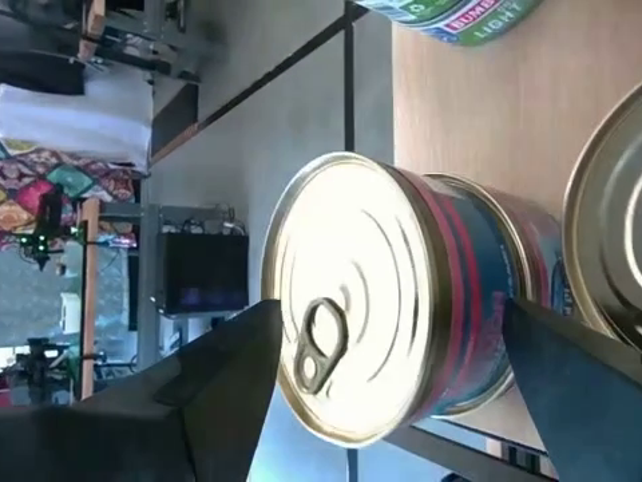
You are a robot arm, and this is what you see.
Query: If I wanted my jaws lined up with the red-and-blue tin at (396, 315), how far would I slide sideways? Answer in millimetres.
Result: Left by 1 millimeter.
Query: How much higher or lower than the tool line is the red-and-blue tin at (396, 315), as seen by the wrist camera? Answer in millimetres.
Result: Up by 3 millimeters.
